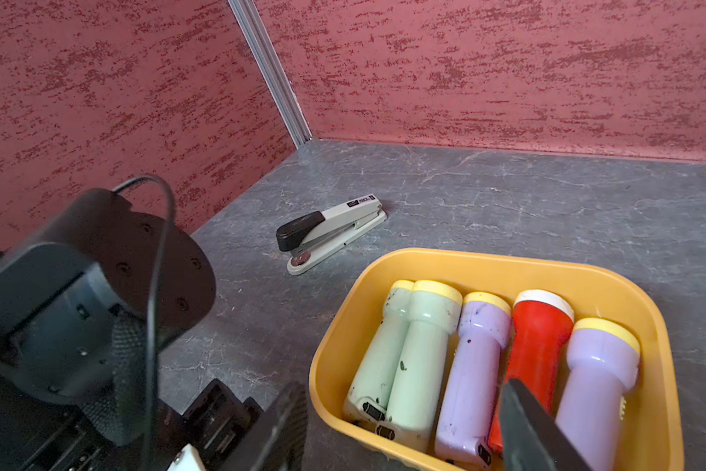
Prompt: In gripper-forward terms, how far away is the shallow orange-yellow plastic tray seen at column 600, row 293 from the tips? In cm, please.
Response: 16.1 centimetres from the fingertips.

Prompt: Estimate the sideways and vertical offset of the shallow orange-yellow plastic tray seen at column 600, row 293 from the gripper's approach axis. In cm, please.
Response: It's 15.9 centimetres right and 10.0 centimetres down in the gripper's frame.

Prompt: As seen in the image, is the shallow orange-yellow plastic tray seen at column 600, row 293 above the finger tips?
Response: Yes.

